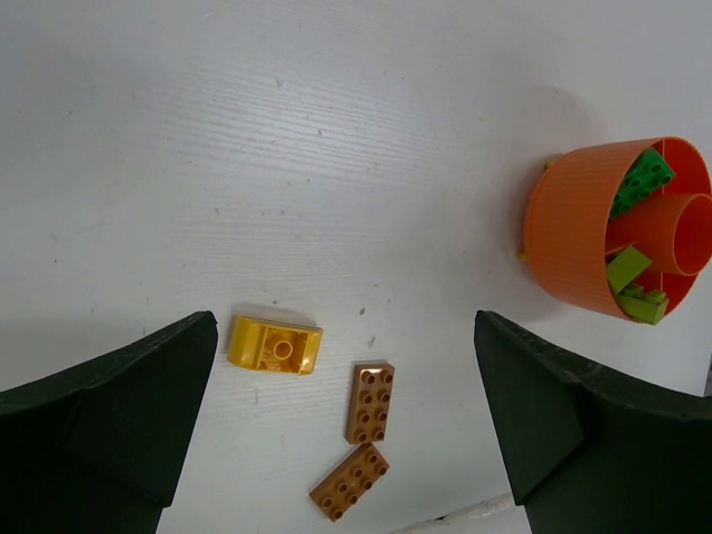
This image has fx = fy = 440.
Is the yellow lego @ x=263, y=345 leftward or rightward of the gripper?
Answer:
That's left.
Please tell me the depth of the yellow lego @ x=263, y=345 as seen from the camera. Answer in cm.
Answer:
Maybe 28.4 cm.
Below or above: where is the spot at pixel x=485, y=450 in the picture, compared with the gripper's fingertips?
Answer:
In the picture, the spot at pixel x=485, y=450 is below the gripper's fingertips.
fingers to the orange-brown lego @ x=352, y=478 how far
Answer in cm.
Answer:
That's about 25.2 cm.
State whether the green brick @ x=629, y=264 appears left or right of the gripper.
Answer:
That's right.
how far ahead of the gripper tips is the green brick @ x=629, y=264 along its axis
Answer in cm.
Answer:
12.5 cm along the approach axis.
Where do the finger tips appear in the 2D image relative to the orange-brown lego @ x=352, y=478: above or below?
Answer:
The finger tips appear above the orange-brown lego @ x=352, y=478 in the 2D image.
